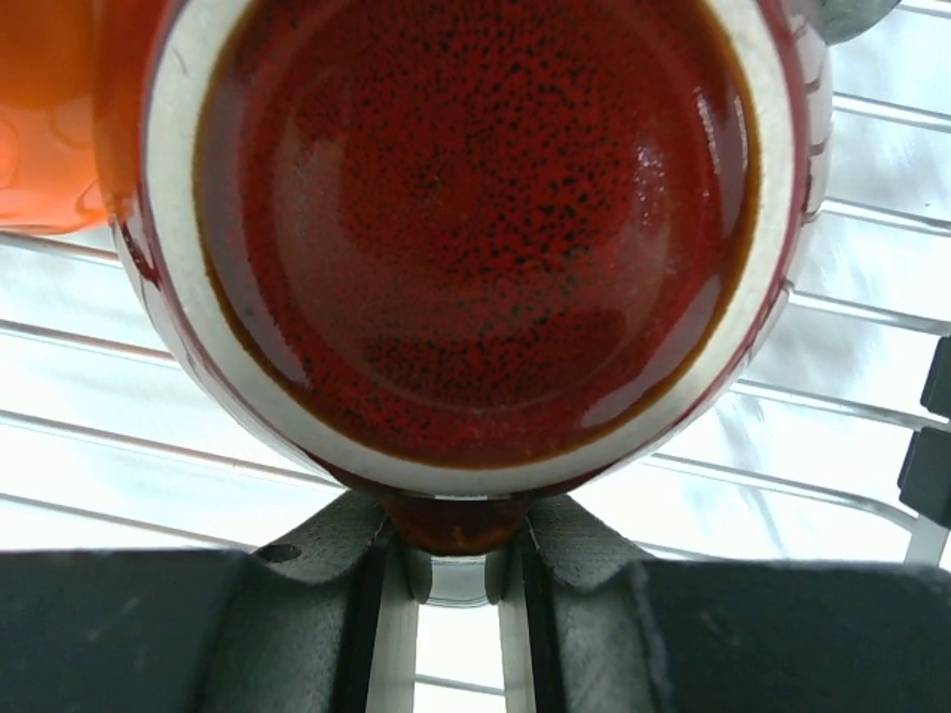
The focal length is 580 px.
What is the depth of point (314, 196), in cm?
7.0
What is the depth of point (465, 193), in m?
0.071
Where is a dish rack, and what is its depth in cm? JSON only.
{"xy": [124, 459], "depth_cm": 19.8}
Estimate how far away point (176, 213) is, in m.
0.067
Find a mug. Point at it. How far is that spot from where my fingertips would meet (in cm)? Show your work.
Where the fingertips would meet: at (460, 440), depth: about 14.9 cm
Mug: at (464, 245), depth: about 7.2 cm
Ahead = object depth - fingertip depth = 7.2 - 14.9 = -7.7 cm
Right of the fingertips: about 0.2 cm
Down from the fingertips: about -3.4 cm
Distance = sqrt(ahead^2 + right^2 + down^2) = sqrt((-7.7)^2 + 0.2^2 + (-3.4)^2) = 8.4 cm
